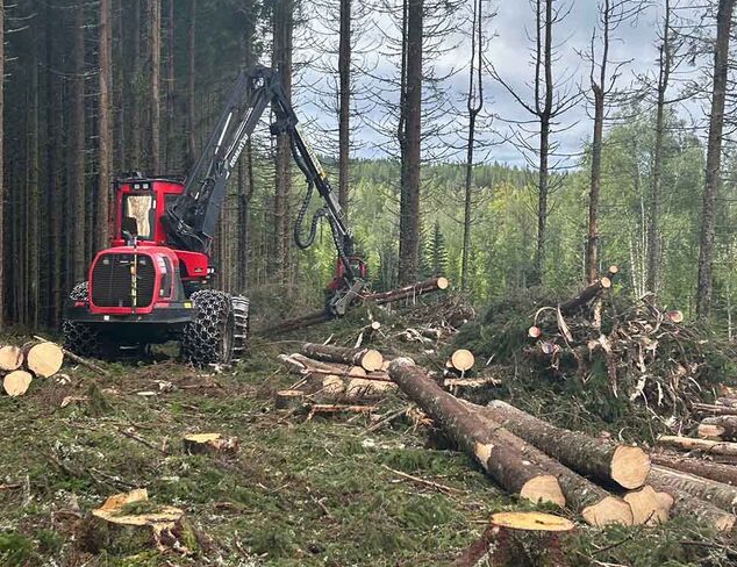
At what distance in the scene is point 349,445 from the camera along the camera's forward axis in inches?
289

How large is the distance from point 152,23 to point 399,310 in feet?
31.3

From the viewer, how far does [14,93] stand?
22935 mm

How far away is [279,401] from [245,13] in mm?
19732

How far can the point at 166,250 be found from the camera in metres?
12.1

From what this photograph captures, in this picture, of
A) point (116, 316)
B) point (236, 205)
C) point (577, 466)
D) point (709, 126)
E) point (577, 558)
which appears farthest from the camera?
point (236, 205)

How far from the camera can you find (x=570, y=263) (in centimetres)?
5409

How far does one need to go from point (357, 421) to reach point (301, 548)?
379cm

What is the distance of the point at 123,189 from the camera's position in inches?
499

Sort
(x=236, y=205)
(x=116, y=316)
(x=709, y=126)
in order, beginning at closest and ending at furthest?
(x=116, y=316) < (x=709, y=126) < (x=236, y=205)

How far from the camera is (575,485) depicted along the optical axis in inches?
220

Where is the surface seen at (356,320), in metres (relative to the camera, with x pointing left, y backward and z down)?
(0.23, -14.45, 0.70)

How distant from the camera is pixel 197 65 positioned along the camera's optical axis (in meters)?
28.2

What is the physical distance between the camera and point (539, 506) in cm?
523

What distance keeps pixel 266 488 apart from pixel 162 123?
871 inches

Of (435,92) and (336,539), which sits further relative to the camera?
(435,92)

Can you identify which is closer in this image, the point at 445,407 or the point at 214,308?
the point at 445,407

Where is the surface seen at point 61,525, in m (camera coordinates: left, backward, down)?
(1.84, -4.51, 1.45)

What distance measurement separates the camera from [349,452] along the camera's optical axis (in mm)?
7169

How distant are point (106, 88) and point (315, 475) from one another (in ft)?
45.0

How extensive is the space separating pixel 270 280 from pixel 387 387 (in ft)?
44.5

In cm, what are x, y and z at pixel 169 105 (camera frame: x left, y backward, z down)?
(664, -2504, -594)

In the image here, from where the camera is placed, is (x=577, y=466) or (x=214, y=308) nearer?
(x=577, y=466)
